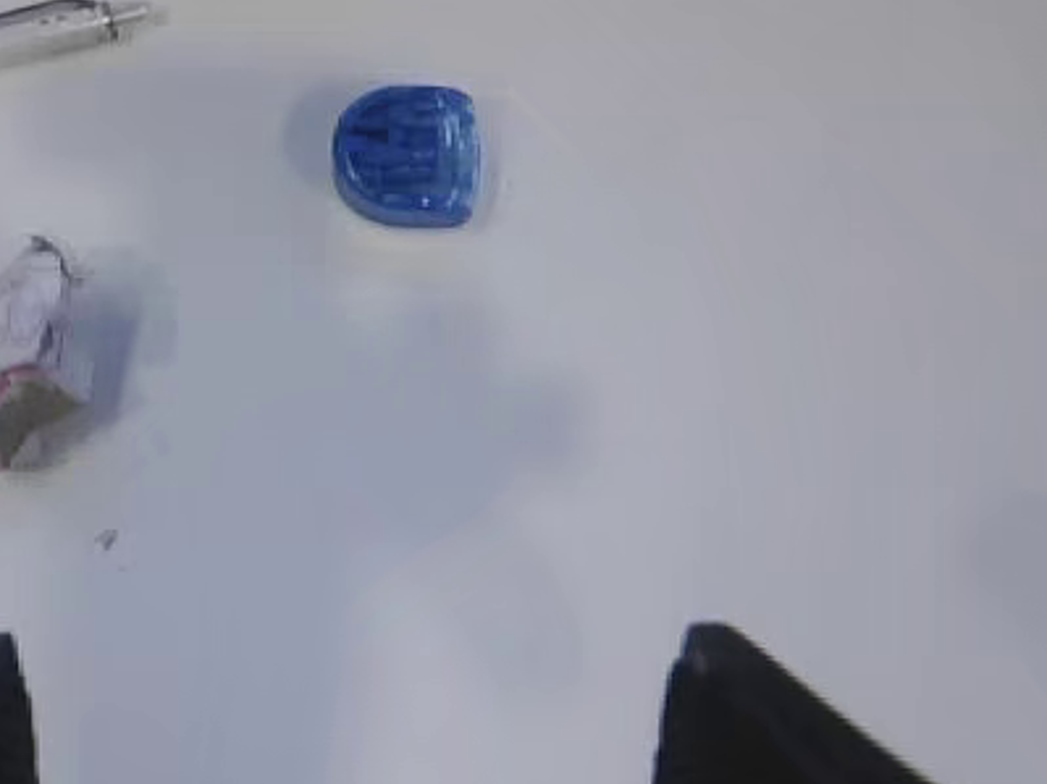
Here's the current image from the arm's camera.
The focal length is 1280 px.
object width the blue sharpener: 4.0 cm
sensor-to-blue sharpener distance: 34.4 cm
